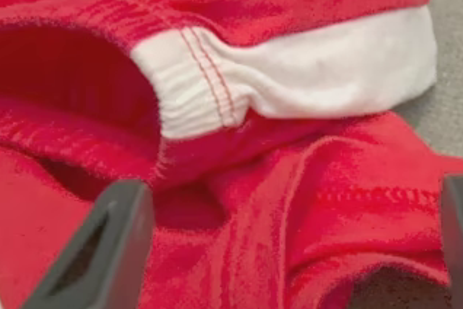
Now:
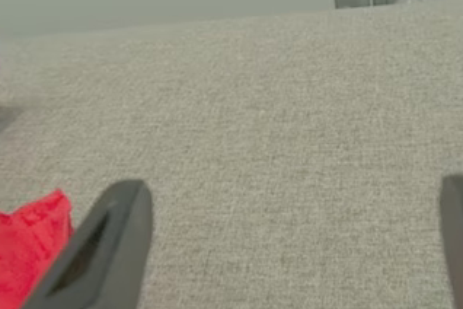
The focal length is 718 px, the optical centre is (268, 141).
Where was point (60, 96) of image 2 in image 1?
out of view
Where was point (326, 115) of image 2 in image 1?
out of view
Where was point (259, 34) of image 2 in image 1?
out of view
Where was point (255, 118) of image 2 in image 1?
out of view
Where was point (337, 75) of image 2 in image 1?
out of view
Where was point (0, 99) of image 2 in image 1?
out of view
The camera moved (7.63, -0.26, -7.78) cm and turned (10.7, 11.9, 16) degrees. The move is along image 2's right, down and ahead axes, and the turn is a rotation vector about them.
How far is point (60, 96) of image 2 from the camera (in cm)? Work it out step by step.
In image 1: out of view, so can't triangulate
Estimated depth ≈ 38.7 cm
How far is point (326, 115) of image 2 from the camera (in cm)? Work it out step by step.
In image 1: out of view, so can't triangulate
Estimated depth ≈ 32.7 cm
